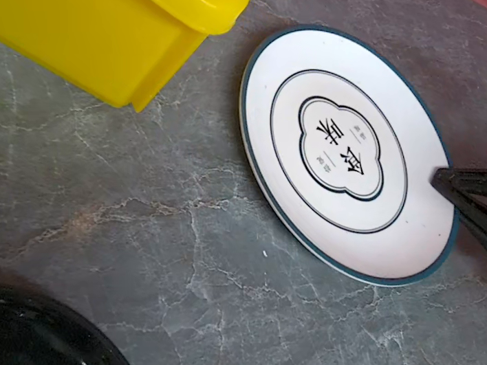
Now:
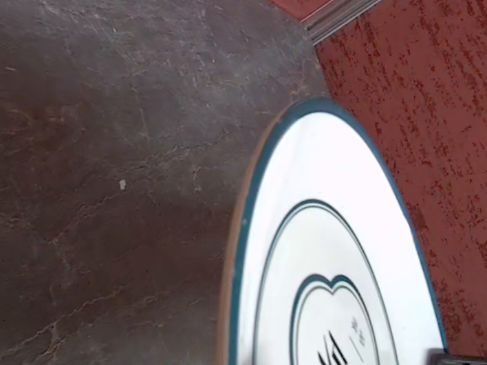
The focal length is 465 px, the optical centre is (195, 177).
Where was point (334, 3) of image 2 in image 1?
out of view
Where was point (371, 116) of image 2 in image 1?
out of view
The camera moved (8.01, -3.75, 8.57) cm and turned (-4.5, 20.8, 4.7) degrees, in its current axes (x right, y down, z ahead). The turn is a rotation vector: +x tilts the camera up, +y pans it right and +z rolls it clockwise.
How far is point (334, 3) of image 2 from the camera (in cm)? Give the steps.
Match in image 1: out of view, so can't triangulate
Depth: about 76.1 cm
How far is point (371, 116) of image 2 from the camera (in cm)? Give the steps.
Match in image 1: out of view, so can't triangulate
Depth: about 74.4 cm
